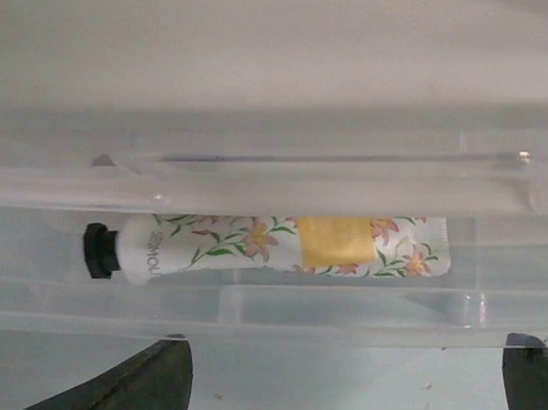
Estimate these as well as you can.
Q1. How far are the gripper fingertips from the white floral tube near 165,243? A rough figure will do.
A1. That's about 3 in.

